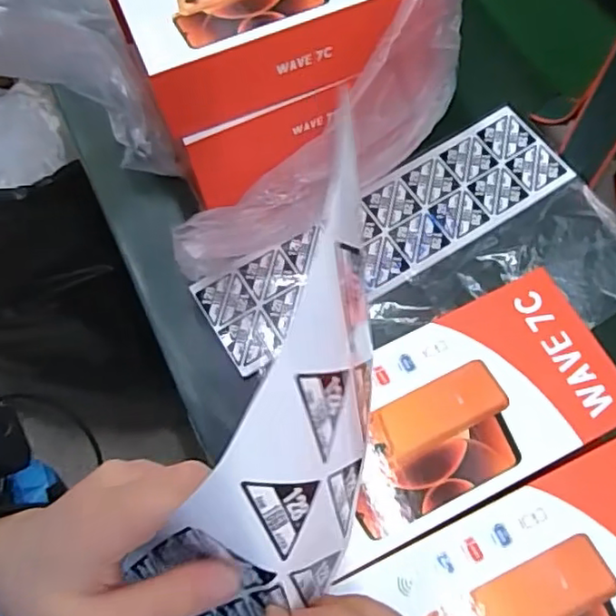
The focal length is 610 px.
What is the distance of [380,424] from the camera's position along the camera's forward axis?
308 millimetres

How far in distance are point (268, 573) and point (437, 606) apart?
109 millimetres

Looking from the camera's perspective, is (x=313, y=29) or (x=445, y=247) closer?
(x=313, y=29)

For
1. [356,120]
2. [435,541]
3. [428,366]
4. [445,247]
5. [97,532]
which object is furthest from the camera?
[445,247]

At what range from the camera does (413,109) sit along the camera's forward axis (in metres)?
0.406

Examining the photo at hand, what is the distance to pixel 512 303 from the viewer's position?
331mm

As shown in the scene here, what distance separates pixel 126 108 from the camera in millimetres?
494

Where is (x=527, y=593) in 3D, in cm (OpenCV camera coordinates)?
(10.0, 13.0, 27.7)

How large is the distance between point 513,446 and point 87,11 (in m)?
0.455

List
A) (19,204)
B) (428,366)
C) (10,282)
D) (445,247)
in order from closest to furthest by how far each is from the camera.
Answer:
(428,366), (445,247), (19,204), (10,282)

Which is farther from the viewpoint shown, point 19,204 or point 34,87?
point 34,87

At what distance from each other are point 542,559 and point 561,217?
0.276 m

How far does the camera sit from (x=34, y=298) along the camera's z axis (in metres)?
0.717

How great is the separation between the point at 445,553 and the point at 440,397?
74 millimetres

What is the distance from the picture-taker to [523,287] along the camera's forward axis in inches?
13.18

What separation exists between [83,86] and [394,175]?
0.254m

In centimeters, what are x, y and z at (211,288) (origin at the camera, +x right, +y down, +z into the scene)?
(-7.3, -1.5, 46.6)

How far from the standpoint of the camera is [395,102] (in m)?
0.375

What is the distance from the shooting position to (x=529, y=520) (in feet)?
0.946

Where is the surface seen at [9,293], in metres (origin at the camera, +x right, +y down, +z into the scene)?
(-0.348, -0.017, 0.712)

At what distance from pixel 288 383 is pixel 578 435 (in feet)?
0.652

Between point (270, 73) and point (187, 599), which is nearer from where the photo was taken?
point (187, 599)

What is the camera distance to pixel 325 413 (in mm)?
189
